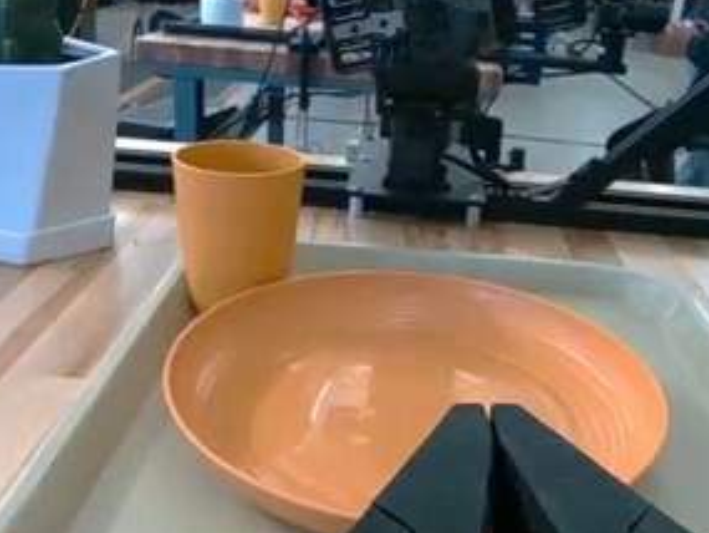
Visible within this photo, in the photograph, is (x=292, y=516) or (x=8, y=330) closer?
(x=292, y=516)

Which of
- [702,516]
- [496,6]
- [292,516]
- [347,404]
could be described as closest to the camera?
[292,516]

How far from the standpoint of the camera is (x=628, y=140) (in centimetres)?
71.1

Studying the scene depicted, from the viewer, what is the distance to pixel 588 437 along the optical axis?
0.398 m

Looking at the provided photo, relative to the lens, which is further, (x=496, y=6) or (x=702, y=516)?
(x=496, y=6)

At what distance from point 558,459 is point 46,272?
552mm

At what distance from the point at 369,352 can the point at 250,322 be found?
0.235 feet

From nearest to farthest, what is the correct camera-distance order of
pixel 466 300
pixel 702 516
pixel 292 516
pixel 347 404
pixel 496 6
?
1. pixel 292 516
2. pixel 702 516
3. pixel 347 404
4. pixel 466 300
5. pixel 496 6

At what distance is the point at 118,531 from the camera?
13.38 inches

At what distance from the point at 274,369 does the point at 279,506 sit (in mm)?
138

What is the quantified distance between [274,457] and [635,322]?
0.291m

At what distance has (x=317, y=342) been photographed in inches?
18.61

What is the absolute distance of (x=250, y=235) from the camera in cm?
48.1

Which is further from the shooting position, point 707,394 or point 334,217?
point 334,217

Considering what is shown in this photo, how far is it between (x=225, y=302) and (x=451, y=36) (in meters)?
0.246

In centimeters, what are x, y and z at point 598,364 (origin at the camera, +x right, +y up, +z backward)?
(13.4, -5.4, -43.1)

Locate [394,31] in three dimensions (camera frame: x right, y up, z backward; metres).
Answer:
(0.029, 0.165, -0.573)

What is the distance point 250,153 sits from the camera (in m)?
0.524

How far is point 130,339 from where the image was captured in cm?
44.7

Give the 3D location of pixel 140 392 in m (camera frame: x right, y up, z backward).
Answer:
(-0.111, -0.066, -0.430)

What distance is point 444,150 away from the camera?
73.4 cm

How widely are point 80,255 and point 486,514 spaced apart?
22.98 inches

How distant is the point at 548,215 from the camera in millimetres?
742
